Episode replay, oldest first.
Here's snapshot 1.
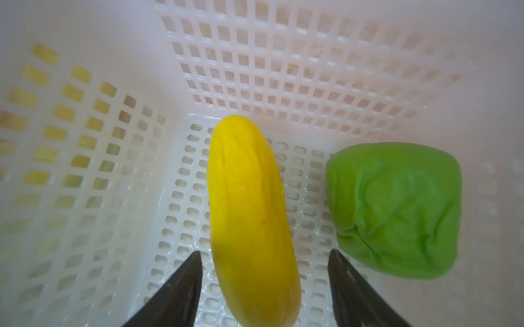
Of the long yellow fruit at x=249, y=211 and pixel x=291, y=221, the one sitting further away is pixel x=291, y=221.
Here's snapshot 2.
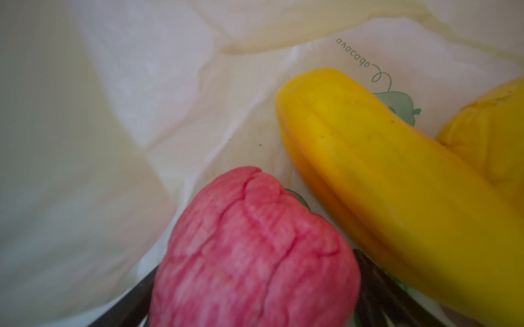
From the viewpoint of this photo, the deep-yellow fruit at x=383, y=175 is 7.1 cm away.
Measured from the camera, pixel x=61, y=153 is 14.5 cm away.
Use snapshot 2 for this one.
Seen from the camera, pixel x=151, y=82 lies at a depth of 16.3 cm.
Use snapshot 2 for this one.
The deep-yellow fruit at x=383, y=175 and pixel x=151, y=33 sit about 23.3 cm from each other.
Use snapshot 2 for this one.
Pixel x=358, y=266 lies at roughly 7.9 cm from the camera.
